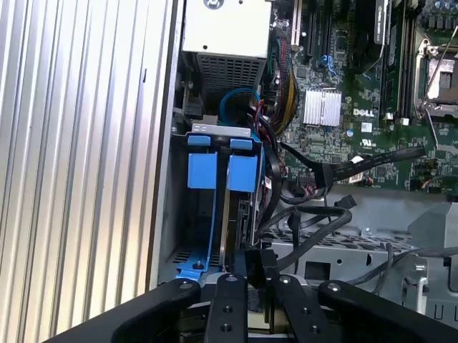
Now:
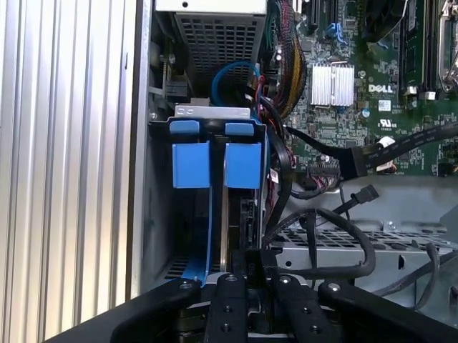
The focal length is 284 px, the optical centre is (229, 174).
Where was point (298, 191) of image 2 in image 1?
[289, 197]
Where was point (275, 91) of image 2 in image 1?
[272, 111]
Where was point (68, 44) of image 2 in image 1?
[95, 58]
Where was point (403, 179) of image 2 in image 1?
[380, 191]
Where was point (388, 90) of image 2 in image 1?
[370, 114]
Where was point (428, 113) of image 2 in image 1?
[403, 136]
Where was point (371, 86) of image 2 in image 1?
[355, 110]
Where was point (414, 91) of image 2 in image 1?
[391, 117]
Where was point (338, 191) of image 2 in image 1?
[322, 199]
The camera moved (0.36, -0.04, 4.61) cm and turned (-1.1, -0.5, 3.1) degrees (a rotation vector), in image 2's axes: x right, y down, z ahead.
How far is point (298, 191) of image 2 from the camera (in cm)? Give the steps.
Match in image 1: (289, 197)
Lens distortion: small
Corrected for the turn = (289, 197) rotated by (1.1, 0.5, -3.1) degrees = (293, 188)
Shift in x = 293 - 298 = -5 px, too small to triangulate
Estimated depth ~ 29.9 cm
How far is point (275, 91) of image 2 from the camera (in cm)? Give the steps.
Match in image 1: (272, 111)
Lens distortion: small
Corrected for the turn = (272, 111) rotated by (1.1, 0.5, -3.1) degrees = (271, 103)
Shift in y = 103 - 91 = 12 px
Pixels from centre = 103 - 174 = -71 px
Depth = (focal length * move down - pixels from centre * move ahead) / shift = (284 * (-0.04) - (-71) * 4.61) / 12 = (-11.36 - (-327.31)) / 12 = 315.95 / 12 = 26.3 cm
